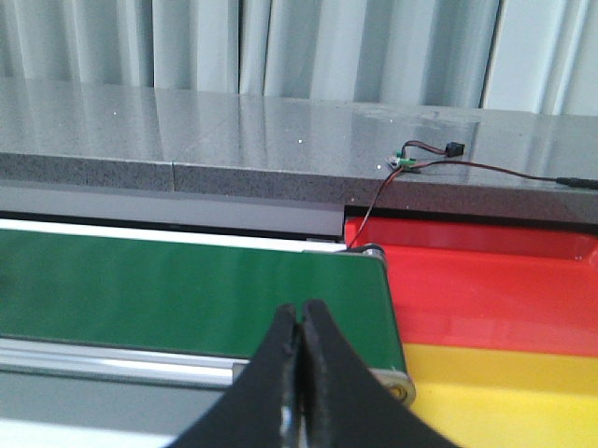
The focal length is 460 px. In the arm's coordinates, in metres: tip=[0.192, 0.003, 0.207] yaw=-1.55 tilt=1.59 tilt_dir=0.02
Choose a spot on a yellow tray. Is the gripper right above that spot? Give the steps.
Yellow tray: pixel (508, 396)
Spot straight below the gripper: below the image
Gap right in the image ≈ 0.170 m
Gap up in the image ≈ 0.200 m
Image right, in the arm's axes = (cos(yaw), sin(yaw)) = (cos(-1.55), sin(-1.55)) = (0.021, -1.000)
Image up, in the arm's axes = (-sin(yaw), cos(yaw)) = (1.000, 0.021)
Move = gap right × image right + gap up × image up = 0.170 × (0.021, -1.000) + 0.200 × (1.000, 0.021) = (0.204, -0.166) m
Target = tip + move = (0.192, 0.003) + (0.204, -0.166) = (0.396, -0.163) m
Distance to move = √(0.204² + (-0.166)²) = 0.263 m
Lined up (within 0.02 m)? 0.263 ≥ 0.02, so no
